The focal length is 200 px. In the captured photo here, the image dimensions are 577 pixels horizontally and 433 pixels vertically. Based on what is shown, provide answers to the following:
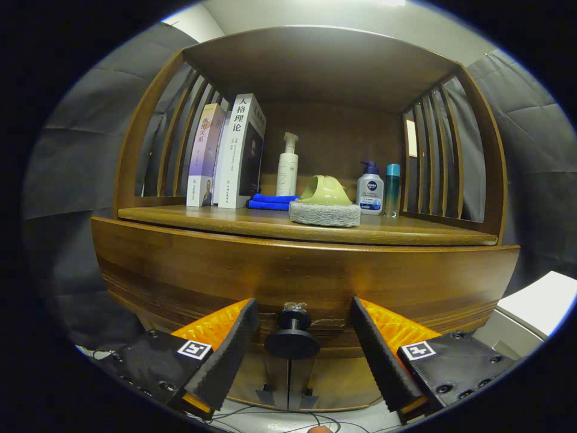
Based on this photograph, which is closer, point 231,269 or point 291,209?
point 231,269

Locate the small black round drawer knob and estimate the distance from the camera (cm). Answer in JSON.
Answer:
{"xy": [291, 342], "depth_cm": 10.5}

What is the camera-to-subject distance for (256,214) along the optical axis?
0.814ft

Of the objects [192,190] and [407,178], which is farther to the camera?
[407,178]

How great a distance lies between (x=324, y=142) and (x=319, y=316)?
19.46 inches

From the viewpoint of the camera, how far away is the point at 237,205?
34.5cm

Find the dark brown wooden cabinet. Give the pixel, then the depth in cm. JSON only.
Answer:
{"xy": [161, 264], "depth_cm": 15.8}

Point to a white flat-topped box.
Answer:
(543, 297)

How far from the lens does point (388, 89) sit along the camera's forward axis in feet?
1.141

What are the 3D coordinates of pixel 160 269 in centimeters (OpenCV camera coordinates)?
(-12.9, 5.6, 15.8)

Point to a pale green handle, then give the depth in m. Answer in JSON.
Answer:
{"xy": [331, 192], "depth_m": 0.191}

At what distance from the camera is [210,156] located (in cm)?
34.3

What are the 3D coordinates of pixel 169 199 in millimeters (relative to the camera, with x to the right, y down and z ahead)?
(-229, -38, 327)

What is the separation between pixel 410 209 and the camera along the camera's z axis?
438 mm

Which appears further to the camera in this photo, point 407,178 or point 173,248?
point 407,178

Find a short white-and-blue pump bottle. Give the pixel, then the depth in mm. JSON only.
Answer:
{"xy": [370, 190], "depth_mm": 401}

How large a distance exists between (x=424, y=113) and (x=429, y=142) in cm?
10.0

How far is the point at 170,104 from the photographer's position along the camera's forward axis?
73.0 cm

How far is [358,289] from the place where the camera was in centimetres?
13.9

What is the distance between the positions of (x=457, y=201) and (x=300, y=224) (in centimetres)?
28.1

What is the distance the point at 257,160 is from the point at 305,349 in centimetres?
43.8

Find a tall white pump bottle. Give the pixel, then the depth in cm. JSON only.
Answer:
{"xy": [287, 169], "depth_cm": 41.4}

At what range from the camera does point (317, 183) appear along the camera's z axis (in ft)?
0.663
